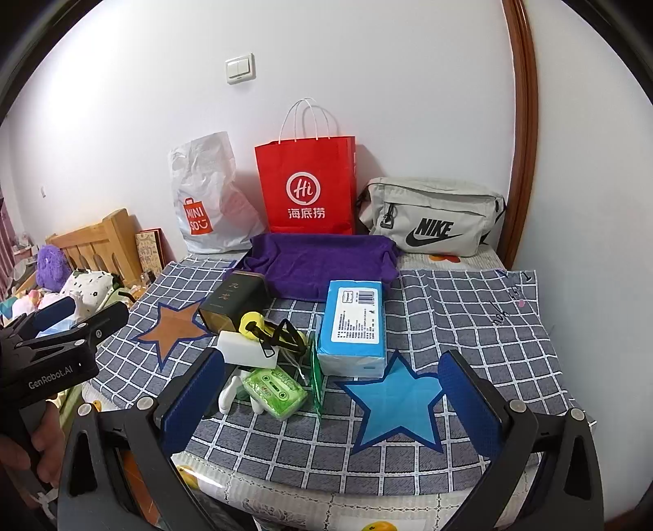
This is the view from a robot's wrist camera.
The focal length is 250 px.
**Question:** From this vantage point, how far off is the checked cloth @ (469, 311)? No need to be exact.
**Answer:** 429 millimeters

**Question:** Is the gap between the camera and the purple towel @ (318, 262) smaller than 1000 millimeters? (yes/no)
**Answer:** yes

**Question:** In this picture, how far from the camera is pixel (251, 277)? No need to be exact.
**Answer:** 454 millimeters

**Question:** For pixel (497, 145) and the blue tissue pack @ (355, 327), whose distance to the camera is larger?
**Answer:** pixel (497, 145)

